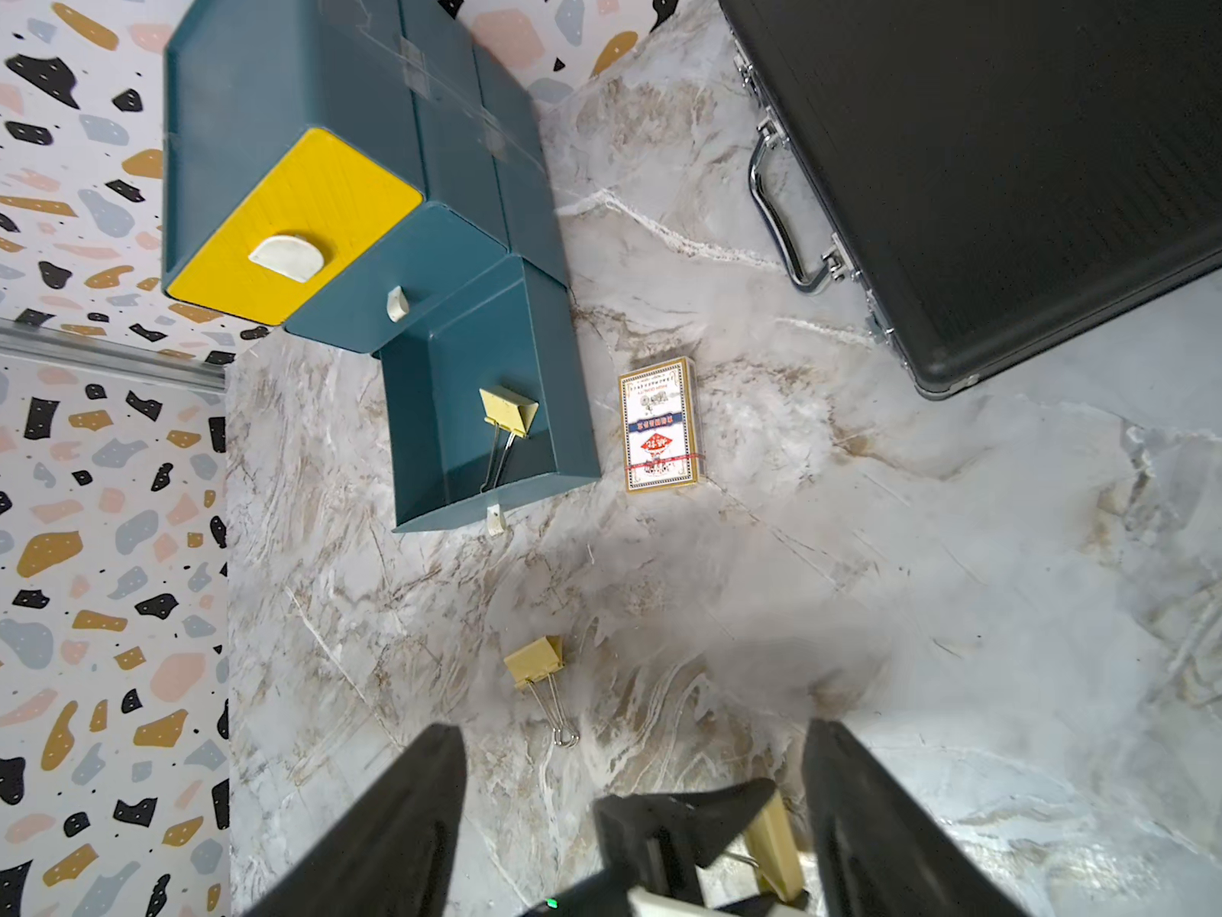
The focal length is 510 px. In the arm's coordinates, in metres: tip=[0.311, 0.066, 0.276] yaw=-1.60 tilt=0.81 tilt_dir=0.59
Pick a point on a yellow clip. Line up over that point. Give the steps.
Yellow clip: pixel (506, 409)
Spot straight below the gripper: (860, 610)
Offset right in the picture: about -0.278 m
Offset up in the picture: about 0.146 m
Picture right, in the arm's axes = (cos(yaw), sin(yaw)) = (cos(-1.60), sin(-1.60)) = (-0.029, -1.000)
Picture up, in the arm's axes = (-sin(yaw), cos(yaw)) = (1.000, -0.029)
Move = offset right * picture right + offset up * picture up = -0.278 * (-0.029, -1.000) + 0.146 * (1.000, -0.029) = (0.154, 0.274) m
Goal = tip + move = (0.311, 0.066) + (0.154, 0.274) = (0.465, 0.340) m
Length of the move = sqrt(0.154^2 + 0.274^2) = 0.314 m
Lined up to begin with (within 0.02 m)? 0.314 >= 0.02, so no
